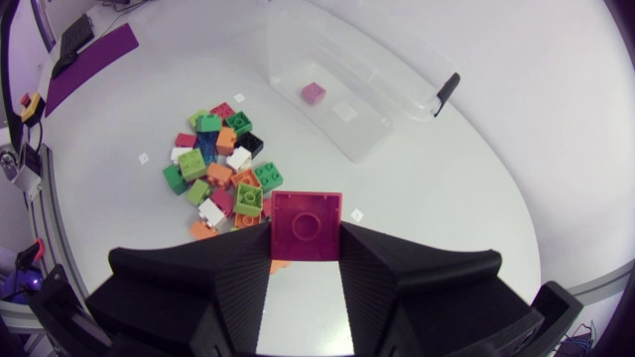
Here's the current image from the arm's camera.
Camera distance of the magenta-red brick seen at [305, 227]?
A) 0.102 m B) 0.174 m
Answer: A)
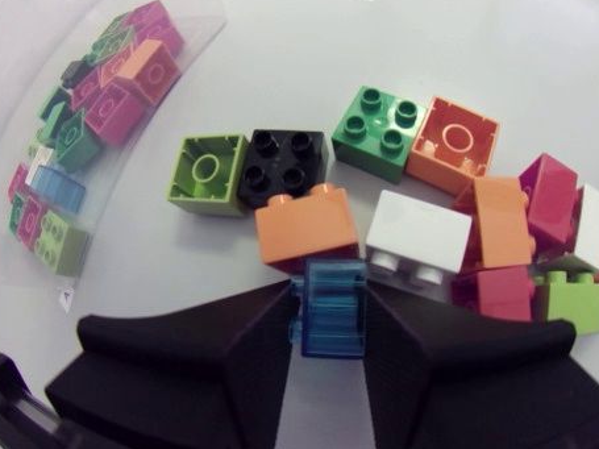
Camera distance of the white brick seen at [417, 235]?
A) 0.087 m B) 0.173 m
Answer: A)
